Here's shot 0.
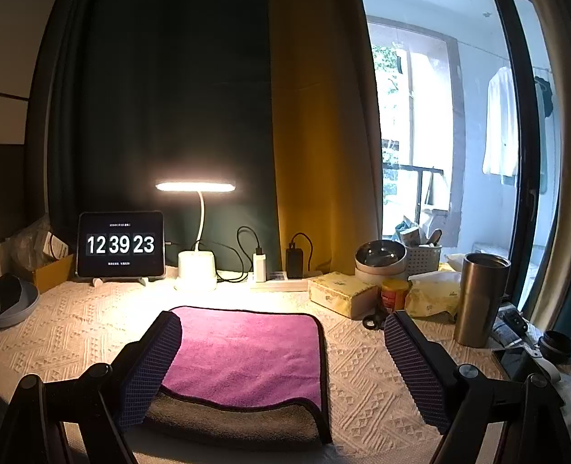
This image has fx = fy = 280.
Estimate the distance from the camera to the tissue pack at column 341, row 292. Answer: Looking through the camera, the tissue pack at column 341, row 292 is about 52.9 centimeters away.
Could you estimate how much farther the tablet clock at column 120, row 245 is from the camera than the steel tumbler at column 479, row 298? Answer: The tablet clock at column 120, row 245 is more remote from the camera than the steel tumbler at column 479, row 298 by 27.7 centimeters.
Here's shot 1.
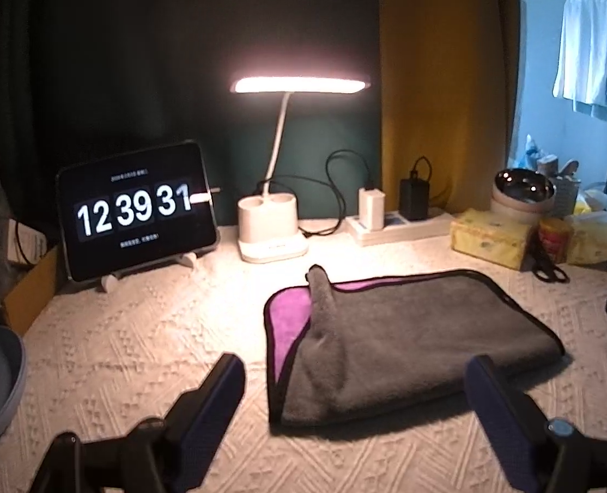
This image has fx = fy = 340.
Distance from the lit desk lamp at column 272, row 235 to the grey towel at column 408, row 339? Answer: Going straight from the grey towel at column 408, row 339 to the lit desk lamp at column 272, row 235 covers 28.1 centimeters.
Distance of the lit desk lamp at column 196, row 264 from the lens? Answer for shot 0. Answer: The distance between the lens and the lit desk lamp at column 196, row 264 is 65.4 centimeters.
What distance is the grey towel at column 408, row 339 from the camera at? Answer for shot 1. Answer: From the lens, the grey towel at column 408, row 339 is about 30.6 centimeters away.
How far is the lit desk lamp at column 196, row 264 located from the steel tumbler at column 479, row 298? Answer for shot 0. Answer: The Euclidean distance from the lit desk lamp at column 196, row 264 to the steel tumbler at column 479, row 298 measures 60.5 centimeters.
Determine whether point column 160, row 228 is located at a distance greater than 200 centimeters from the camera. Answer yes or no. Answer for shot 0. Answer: no
